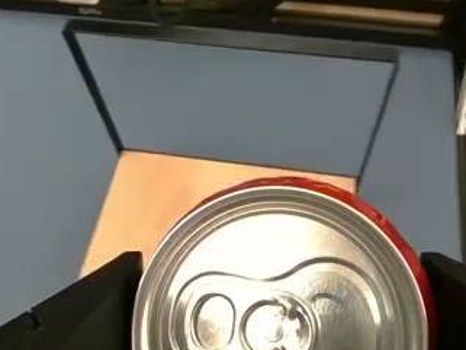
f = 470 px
the red can at [278, 320] left/right from fingers = 3mm to the left
gripper lateral delta to the board at [205, 176] = 41mm to the left
the board at [205, 176] distance from viewpoint = 412mm
